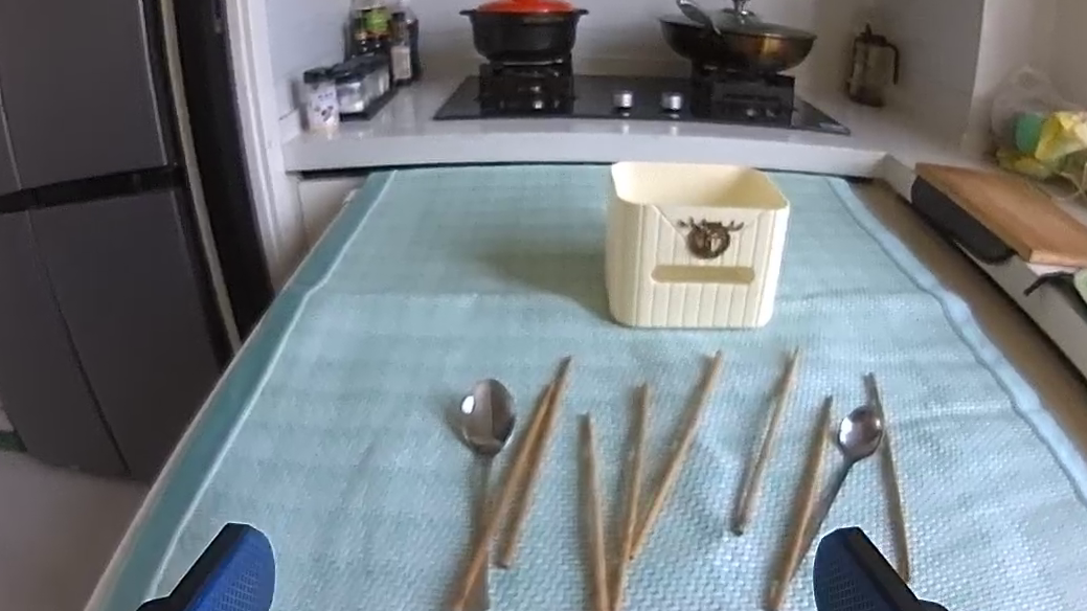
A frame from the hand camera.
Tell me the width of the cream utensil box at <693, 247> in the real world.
16.5 cm
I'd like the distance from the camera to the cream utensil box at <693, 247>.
56.3 cm
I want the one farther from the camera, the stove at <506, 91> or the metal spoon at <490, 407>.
the stove
